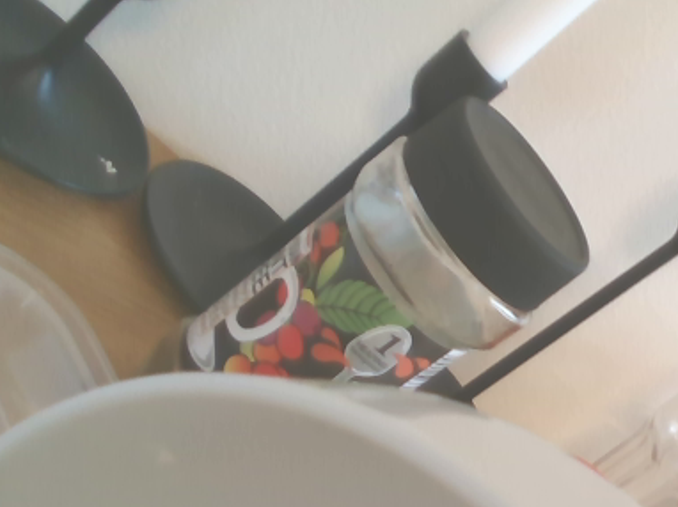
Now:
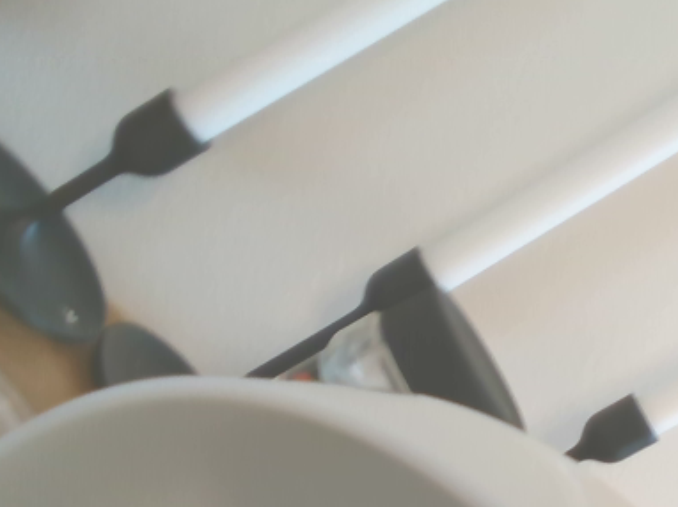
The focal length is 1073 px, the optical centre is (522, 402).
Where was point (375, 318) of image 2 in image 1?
[399, 149]
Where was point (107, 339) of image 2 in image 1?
[152, 188]
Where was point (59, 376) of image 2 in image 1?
[105, 239]
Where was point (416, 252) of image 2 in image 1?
[462, 37]
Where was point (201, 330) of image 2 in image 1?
[257, 154]
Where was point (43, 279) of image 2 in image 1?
[69, 132]
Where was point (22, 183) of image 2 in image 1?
[37, 17]
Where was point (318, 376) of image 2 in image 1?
[346, 228]
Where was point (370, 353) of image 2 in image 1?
[397, 196]
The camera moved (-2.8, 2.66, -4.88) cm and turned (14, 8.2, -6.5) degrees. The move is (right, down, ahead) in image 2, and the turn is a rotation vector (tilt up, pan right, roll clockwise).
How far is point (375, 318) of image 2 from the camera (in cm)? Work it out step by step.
Match in image 1: (399, 149)
Lens distortion: small
Without the rotation = (399, 149) rotated by (-14, -8.2, 6.5) degrees = (260, 392)
Shift in x = 260 - 375 = -115 px
Pixels from centre = 260 - 522 = -262 px
Depth = (focal length × move right - pixels from centre × move ahead) / shift = (1073 × (-2.8) - (-262) × (-4.88)) / (-115) = (-3004.4 - 1278.56) / (-115) = -4282.96 / (-115) = 37.2 cm
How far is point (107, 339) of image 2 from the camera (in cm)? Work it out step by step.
Match in image 1: (152, 188)
Lens distortion: small
Without the rotation = (152, 188) rotated by (-14, -8.2, 6.5) degrees = (-6, 397)
Shift in x = -6 - 107 = -113 px
Pixels from centre = -6 - 522 = -528 px
Depth = (focal length × move right - pixels from centre × move ahead) / shift = (1073 × (-2.8) - (-528) × (-4.88)) / (-113) = (-3004.4 - 2576.64) / (-113) = -5581.04 / (-113) = 49.4 cm
